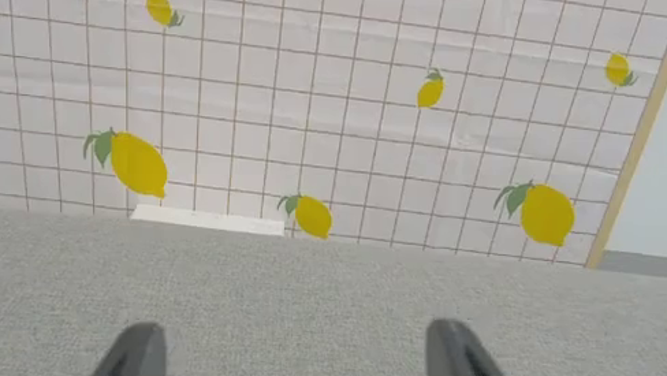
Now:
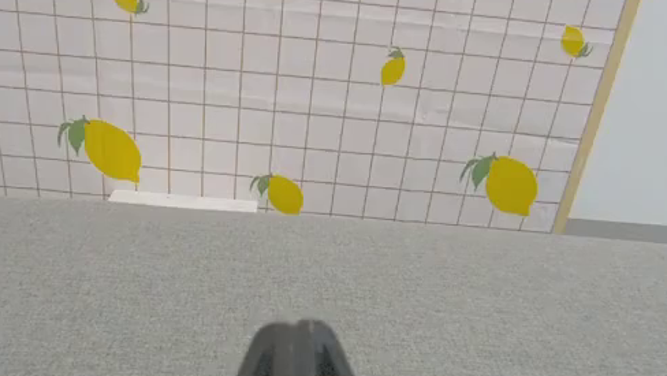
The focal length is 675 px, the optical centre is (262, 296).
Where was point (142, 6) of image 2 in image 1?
[177, 18]
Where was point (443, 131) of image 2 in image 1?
[479, 157]
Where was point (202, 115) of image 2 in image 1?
[232, 132]
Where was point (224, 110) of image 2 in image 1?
[255, 127]
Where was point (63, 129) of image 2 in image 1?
[89, 141]
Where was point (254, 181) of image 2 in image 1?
[282, 201]
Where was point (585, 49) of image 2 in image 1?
[630, 78]
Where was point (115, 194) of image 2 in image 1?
[139, 210]
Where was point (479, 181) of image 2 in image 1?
[513, 209]
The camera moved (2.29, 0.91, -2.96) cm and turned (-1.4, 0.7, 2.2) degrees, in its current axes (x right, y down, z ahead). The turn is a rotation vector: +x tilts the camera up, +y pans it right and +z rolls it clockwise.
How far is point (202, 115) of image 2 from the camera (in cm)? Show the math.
Match in image 1: (232, 132)
Lens distortion: small
Without the rotation = (232, 132) rotated by (1.4, -0.7, -2.2) degrees = (217, 116)
Shift in x = 217 - 202 = 15 px
Pixels from centre = 217 - 262 = -45 px
Depth = (focal length × move right - pixels from centre × move ahead) / shift = (675 × 2.29 - (-45) × (-2.96)) / 15 = (1545.75 - 133.2) / 15 = 1412.55 / 15 = 94.2 cm
